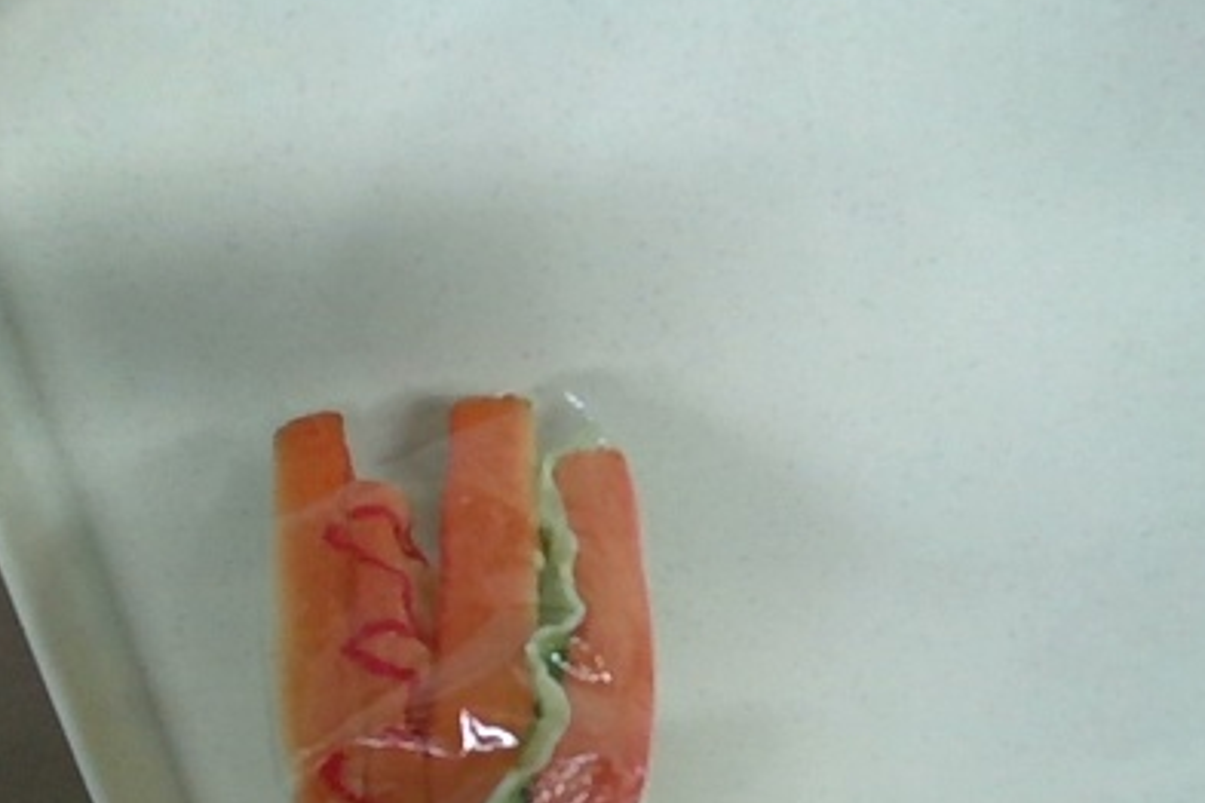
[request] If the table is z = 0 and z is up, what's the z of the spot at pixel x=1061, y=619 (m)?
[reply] 0.000 metres
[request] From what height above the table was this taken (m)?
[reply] 0.190 metres
